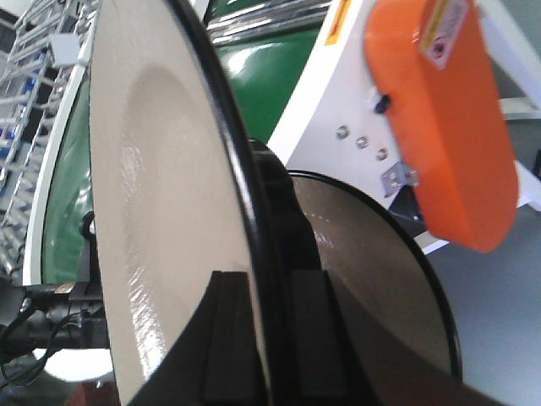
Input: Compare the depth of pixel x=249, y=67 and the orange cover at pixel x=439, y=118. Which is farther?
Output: Pixel x=249, y=67
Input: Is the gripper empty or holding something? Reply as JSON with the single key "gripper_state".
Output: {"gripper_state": "holding something"}
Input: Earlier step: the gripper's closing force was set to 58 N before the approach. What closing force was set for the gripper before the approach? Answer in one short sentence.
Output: The closing force was set to 58 N.
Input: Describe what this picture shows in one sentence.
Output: A close-up wrist view shows black gripper fingers at a large pale round object with a black rim, with a white frame, an orange cover, green surfaces and metal racking behind it.
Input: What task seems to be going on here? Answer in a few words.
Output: Handling a round, black-rimmed object
